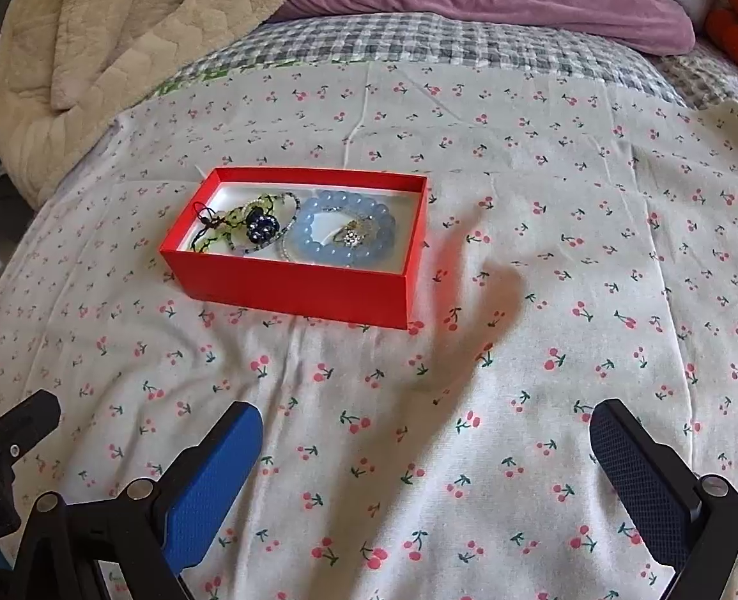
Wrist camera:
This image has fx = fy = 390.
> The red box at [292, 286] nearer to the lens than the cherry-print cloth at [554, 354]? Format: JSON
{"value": false}
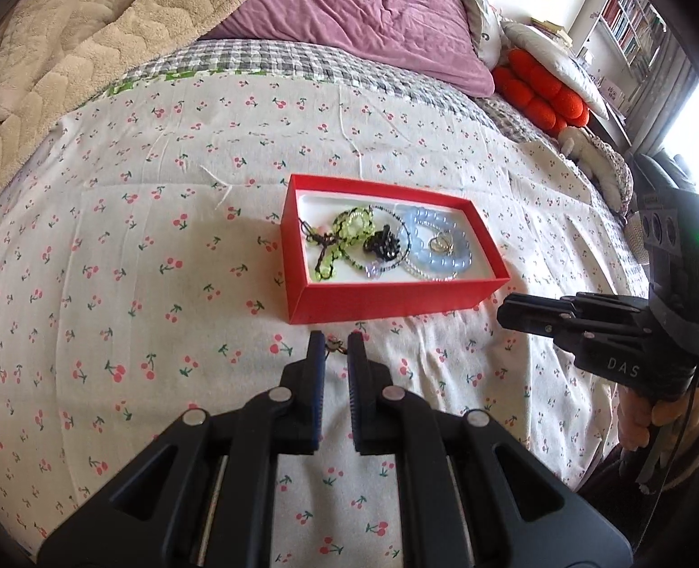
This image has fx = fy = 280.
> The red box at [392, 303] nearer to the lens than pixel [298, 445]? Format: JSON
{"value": false}
